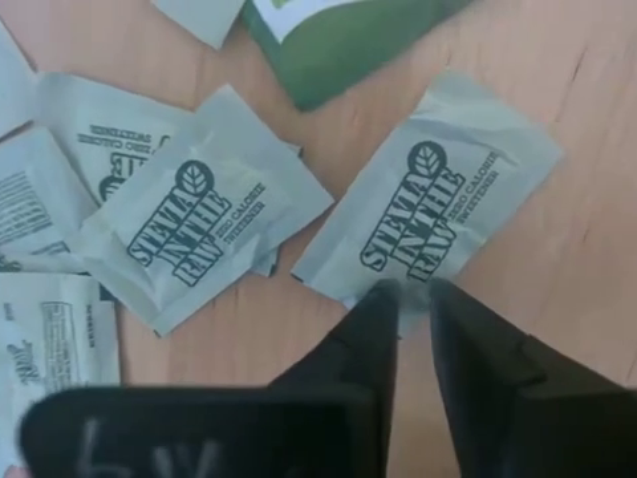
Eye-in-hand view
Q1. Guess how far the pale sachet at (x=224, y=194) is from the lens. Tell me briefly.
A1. The pale sachet at (x=224, y=194) sits 0.105 m from the camera.

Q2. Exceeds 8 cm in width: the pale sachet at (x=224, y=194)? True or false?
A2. False

